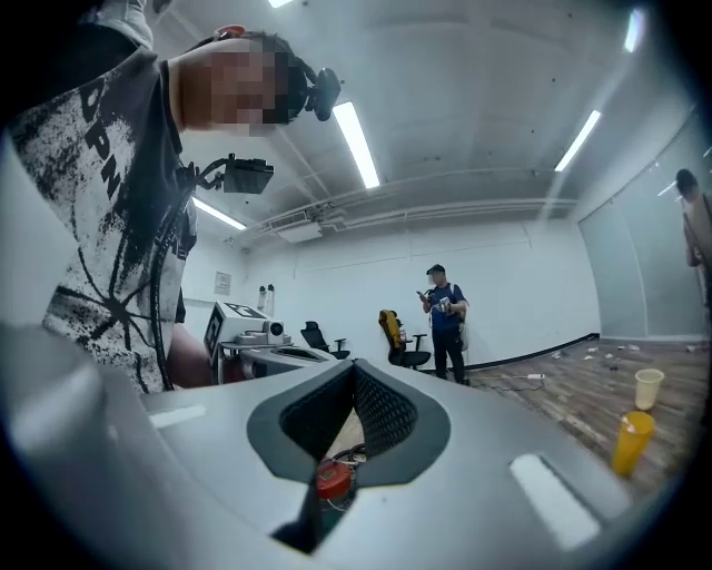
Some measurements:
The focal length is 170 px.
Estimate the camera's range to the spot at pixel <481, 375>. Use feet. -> Maybe 6.7 ft.
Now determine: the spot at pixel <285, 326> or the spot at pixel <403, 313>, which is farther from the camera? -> The spot at pixel <285, 326> is further.
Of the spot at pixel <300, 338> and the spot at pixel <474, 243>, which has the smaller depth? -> The spot at pixel <474, 243> is nearer.
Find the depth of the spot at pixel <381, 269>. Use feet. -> The depth is 10.9 ft.
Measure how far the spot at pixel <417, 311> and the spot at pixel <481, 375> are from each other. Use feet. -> It's about 5.0 ft.
